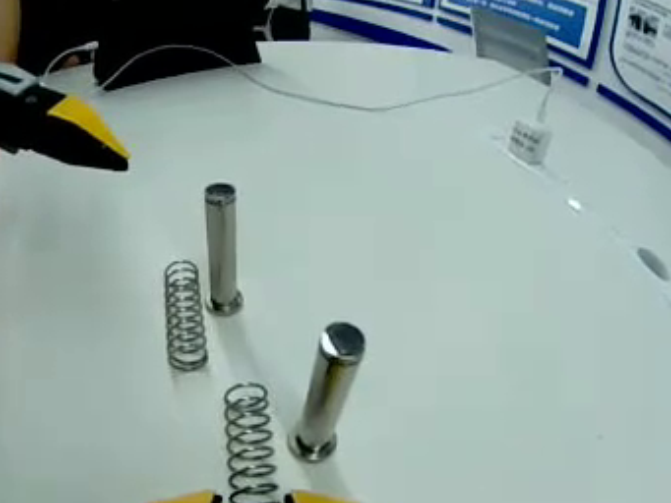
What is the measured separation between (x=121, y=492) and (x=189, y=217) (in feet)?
0.52

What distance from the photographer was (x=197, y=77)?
47.2cm

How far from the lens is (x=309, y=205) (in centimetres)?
25.4

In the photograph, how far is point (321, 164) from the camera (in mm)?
303

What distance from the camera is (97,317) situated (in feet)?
0.53

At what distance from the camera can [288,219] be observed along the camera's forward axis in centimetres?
24.0

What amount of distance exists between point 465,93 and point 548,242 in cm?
38.1

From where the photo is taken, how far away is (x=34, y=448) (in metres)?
0.11

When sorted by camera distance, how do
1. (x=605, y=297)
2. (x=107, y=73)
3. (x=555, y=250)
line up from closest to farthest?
1. (x=605, y=297)
2. (x=555, y=250)
3. (x=107, y=73)

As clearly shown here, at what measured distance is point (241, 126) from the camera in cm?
34.6

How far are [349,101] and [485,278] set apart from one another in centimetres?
28.6

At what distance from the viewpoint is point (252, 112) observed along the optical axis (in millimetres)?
376

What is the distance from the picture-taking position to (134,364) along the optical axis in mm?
145

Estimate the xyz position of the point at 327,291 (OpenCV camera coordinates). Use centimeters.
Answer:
(-0.4, 1.9, 19.6)

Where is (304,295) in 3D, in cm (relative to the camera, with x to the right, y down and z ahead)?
(-1.5, 2.1, 19.2)

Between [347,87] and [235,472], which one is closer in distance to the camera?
[235,472]

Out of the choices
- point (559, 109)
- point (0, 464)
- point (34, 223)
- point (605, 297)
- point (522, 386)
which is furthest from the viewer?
point (559, 109)

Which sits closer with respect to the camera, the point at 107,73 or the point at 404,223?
the point at 404,223

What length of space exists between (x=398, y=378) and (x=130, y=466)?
108mm

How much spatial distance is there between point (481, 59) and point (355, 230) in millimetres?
934

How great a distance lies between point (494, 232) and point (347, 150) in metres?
0.13

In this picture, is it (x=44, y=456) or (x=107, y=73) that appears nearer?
(x=44, y=456)

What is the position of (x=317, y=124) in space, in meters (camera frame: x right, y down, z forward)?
(-0.013, -0.116, 0.367)
